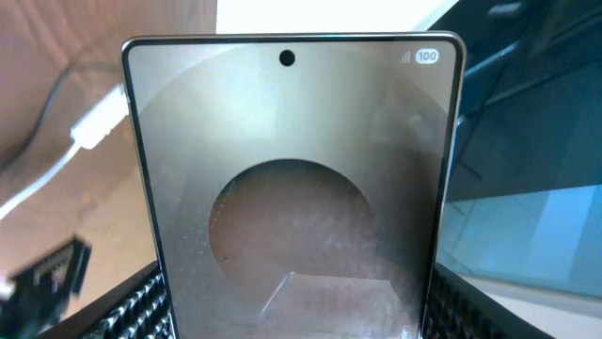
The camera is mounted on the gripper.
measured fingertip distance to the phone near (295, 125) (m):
0.048
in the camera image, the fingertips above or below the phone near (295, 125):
below
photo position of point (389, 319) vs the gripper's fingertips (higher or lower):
lower
